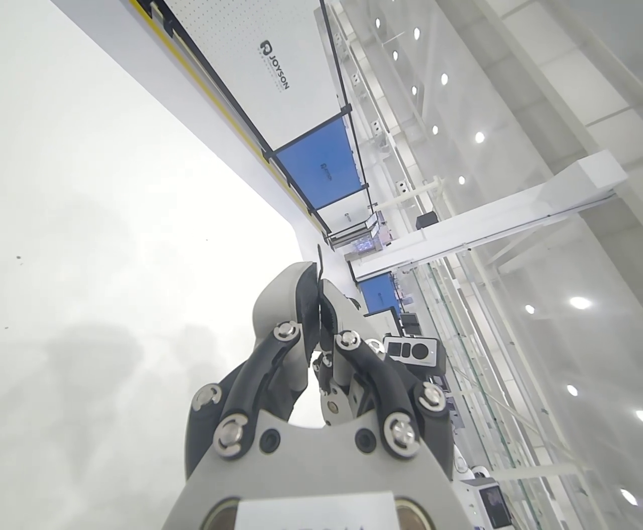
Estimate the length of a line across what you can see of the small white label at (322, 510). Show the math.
Real size ≈ 3.5 cm
Edges: (237, 510), (395, 510)
Size in the image = 395 - 237 = 158 px
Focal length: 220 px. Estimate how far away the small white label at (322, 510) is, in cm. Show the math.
Depth = focal length × real size / size in the image = 220 × 3.5 / 158 = 4.9 cm
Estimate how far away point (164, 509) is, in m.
0.19
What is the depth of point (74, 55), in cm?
22.8
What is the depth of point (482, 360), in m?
4.33
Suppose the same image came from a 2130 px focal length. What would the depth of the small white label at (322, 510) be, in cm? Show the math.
Depth = focal length × real size / size in the image = 2130 × 3.5 / 158 = 47.2 cm
